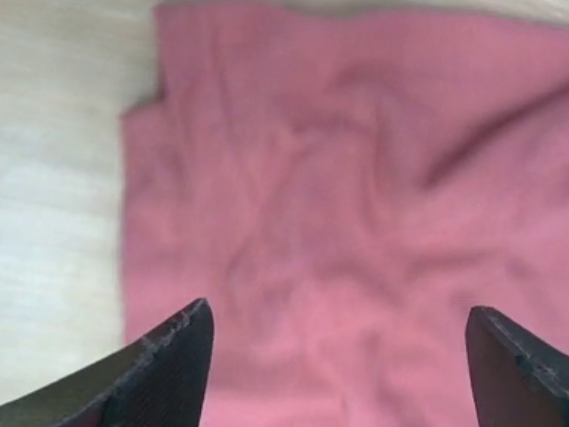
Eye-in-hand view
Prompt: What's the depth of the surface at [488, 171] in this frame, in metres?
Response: The surface at [488, 171] sits about 0.244 metres away.

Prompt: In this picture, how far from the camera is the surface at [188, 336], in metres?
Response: Somewhere near 0.126 metres.

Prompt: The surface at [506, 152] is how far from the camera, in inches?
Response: Depth: 9.5 inches.

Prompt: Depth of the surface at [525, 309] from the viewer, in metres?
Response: 0.260 metres, roughly.

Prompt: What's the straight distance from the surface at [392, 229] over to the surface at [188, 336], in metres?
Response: I'd say 0.141 metres.

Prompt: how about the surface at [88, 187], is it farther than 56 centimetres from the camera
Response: no

